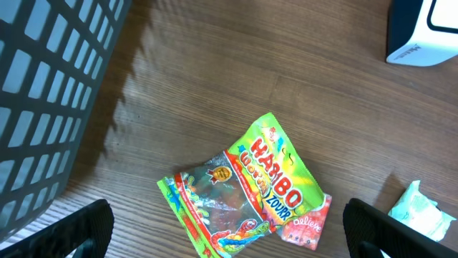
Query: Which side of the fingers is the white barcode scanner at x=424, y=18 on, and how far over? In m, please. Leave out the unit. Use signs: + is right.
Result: +0.249
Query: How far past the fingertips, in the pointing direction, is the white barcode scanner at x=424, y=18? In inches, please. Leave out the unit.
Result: 10.1
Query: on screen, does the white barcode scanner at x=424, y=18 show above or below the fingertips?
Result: above
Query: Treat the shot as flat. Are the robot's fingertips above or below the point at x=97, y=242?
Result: above
